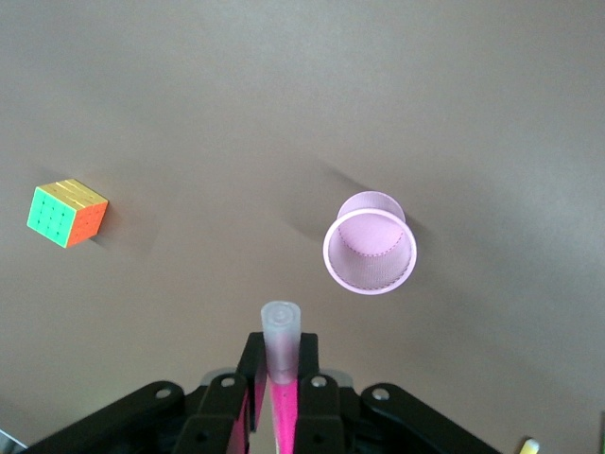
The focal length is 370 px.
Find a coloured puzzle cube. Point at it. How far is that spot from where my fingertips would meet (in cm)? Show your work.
Where the fingertips would meet: pixel (281, 369), depth ~ 16.4 cm
Coloured puzzle cube: pixel (68, 210), depth ~ 44.8 cm
Ahead = object depth - fingertip depth = 44.8 - 16.4 = 28.4 cm
Right of the fingertips ~ -28.1 cm
Down from the fingertips ~ -8.8 cm
Distance = sqrt(ahead**2 + right**2 + down**2) = sqrt(28.4**2 + (-28.1)**2 + (-8.8)**2) = 40.9 cm
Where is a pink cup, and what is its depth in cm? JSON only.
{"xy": [371, 253], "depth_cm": 45.1}
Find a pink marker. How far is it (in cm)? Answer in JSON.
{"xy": [280, 316], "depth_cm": 15.6}
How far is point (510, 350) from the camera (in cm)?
46.4
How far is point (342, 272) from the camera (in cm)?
38.7
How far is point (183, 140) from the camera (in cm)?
45.6
